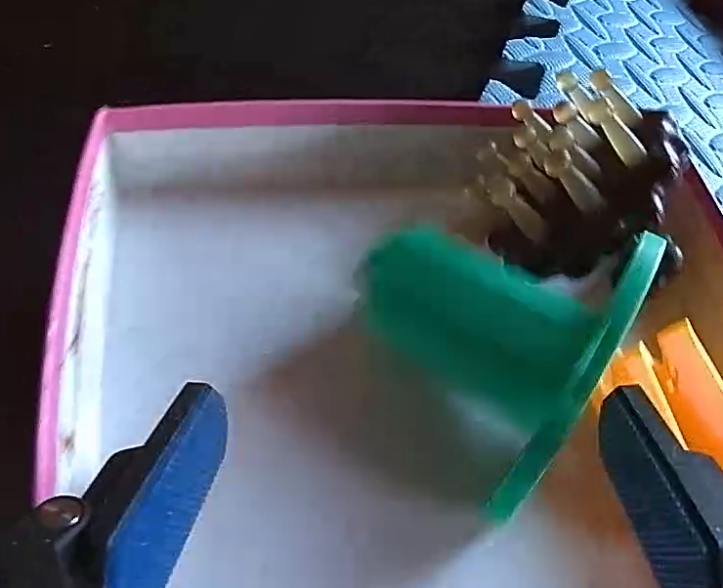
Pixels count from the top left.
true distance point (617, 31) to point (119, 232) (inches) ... 10.2
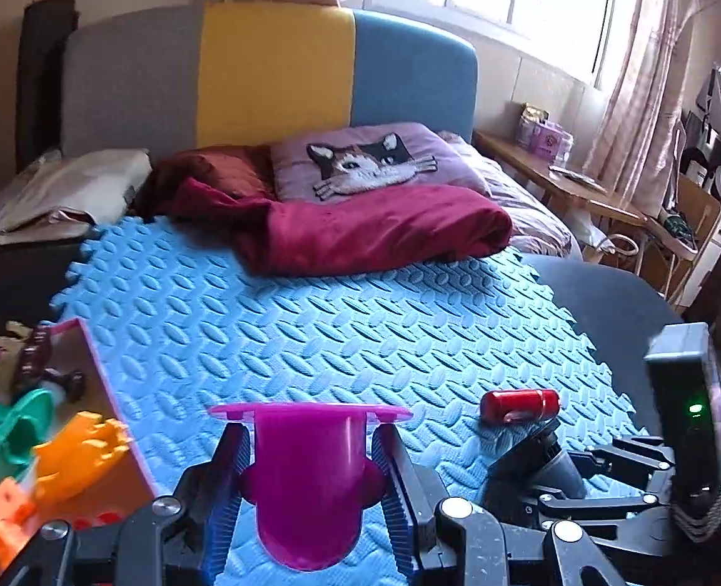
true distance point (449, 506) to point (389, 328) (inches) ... 10.2
